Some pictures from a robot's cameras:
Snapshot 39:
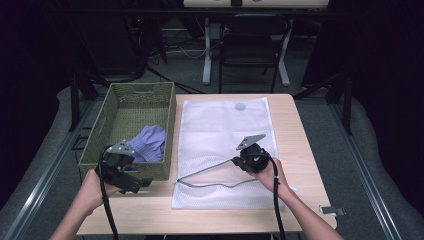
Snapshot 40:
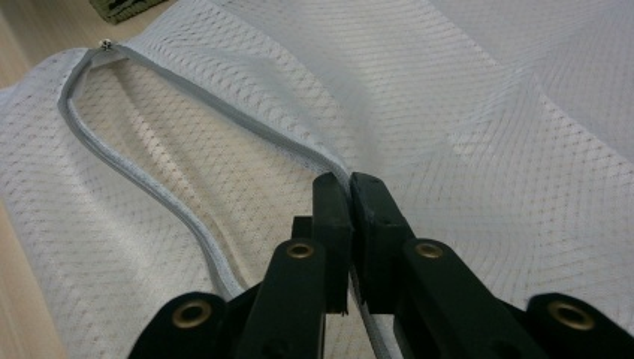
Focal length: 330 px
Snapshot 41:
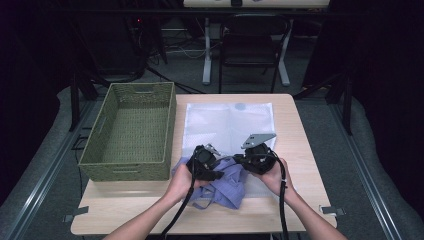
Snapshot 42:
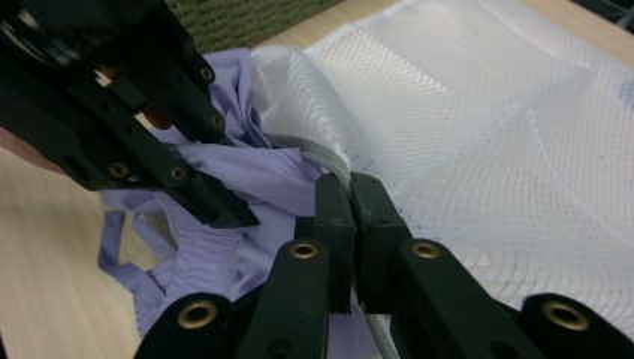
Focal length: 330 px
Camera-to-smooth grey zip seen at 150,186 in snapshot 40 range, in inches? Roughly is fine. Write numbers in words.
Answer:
seven inches
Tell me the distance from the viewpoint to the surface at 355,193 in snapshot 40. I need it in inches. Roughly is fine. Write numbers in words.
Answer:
four inches
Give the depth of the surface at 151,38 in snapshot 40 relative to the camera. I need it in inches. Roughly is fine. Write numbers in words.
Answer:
eight inches
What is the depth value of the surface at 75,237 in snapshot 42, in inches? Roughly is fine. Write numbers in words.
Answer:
nine inches
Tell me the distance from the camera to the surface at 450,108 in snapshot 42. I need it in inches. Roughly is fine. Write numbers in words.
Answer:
twelve inches
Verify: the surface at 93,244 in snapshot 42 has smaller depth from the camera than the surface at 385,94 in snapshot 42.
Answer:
yes
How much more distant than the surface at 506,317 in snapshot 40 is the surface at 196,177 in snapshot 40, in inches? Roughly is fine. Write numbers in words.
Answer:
five inches
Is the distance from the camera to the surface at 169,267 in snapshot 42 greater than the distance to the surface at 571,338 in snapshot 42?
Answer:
yes
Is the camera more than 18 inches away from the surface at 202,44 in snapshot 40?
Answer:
no
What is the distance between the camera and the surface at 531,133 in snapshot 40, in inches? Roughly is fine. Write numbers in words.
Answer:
eight inches
